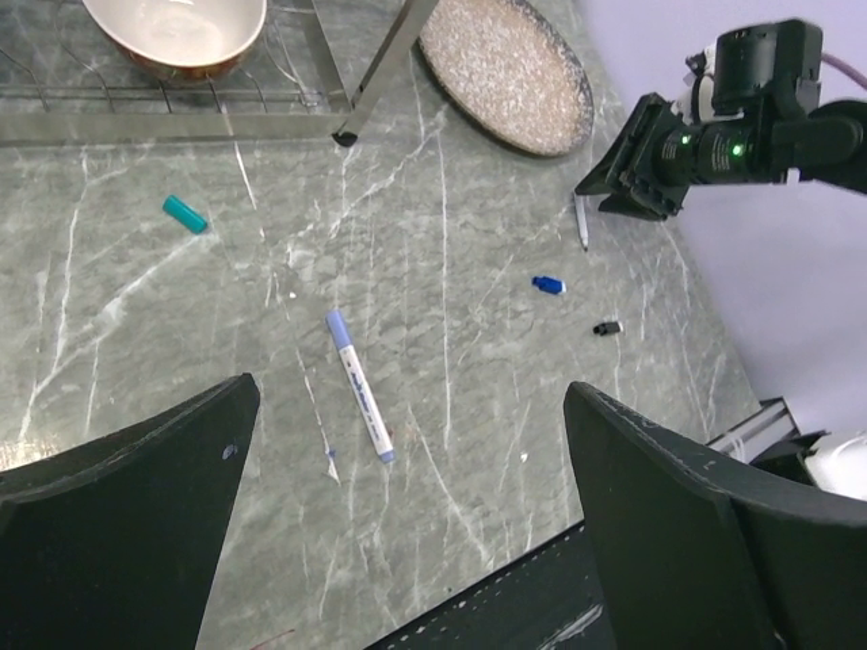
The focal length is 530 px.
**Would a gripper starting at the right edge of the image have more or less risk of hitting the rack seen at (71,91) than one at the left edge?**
Less.

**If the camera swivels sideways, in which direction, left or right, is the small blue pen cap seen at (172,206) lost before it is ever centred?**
Right.

